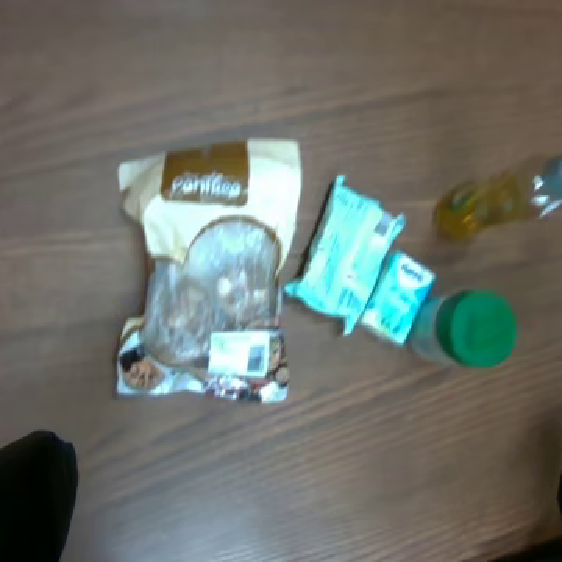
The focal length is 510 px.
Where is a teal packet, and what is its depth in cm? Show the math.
Position in the image: (359, 228)
Edge pixels: (318, 312), (371, 200)
Apparent span = sqrt((371 - 318)^2 + (312 - 200)^2) = 124 px
Real span ≈ 11.5 cm
Depth = focal length * real span / apparent span = 510 * 11.5 / 124 = 47.3 cm
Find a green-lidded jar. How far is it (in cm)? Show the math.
Position in the image: (462, 334)
Edge pixels: (413, 323), (518, 333)
Apparent span = sqrt((518 - 413)^2 + (333 - 323)^2) = 105 px
Real span ≈ 8.9 cm
Depth = focal length * real span / apparent span = 510 * 8.9 / 105 = 43.2 cm
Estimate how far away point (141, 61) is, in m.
0.442
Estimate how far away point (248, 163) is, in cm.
41.7
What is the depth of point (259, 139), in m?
0.468
